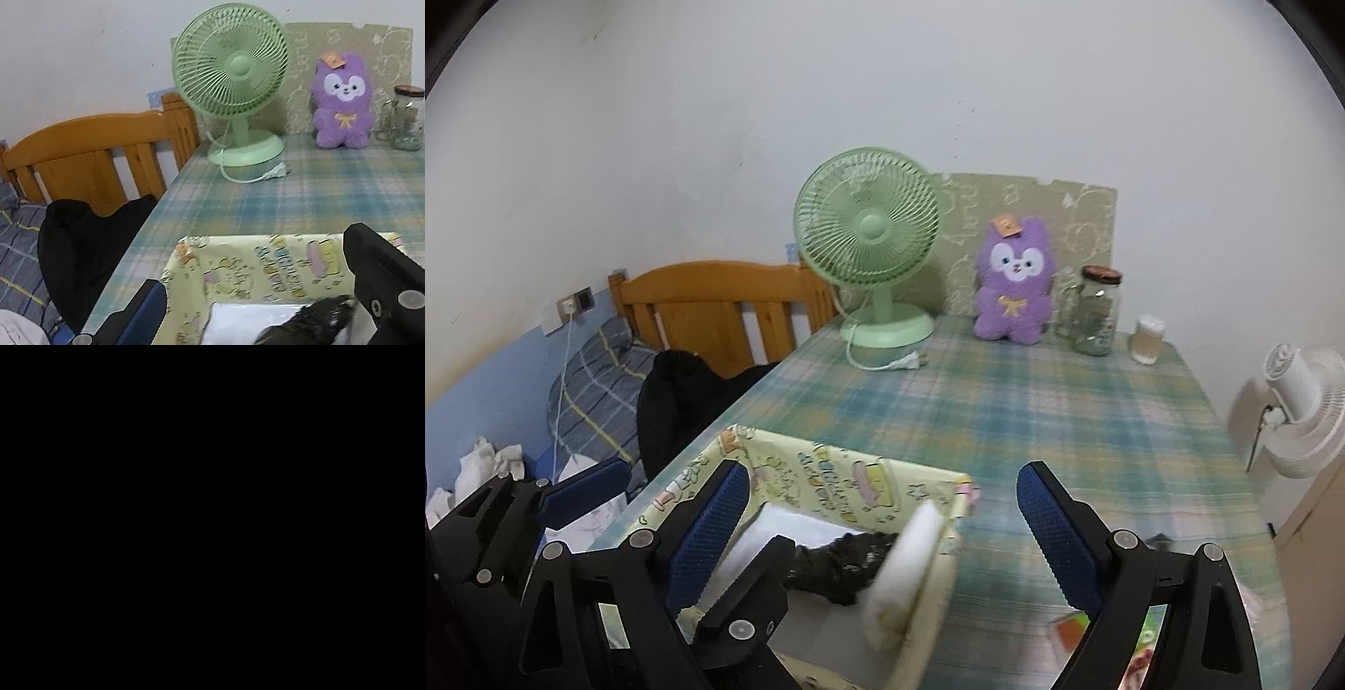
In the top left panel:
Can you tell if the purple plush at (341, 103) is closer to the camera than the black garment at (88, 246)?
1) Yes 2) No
1) Yes

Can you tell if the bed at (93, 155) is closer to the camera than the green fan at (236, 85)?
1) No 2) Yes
1) No

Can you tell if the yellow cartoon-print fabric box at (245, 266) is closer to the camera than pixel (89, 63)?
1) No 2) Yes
2) Yes

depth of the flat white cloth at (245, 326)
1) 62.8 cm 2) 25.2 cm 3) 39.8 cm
2) 25.2 cm

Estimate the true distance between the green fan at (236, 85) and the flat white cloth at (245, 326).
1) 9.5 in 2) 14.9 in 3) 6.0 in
2) 14.9 in

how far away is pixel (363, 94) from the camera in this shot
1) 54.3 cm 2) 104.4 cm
1) 54.3 cm

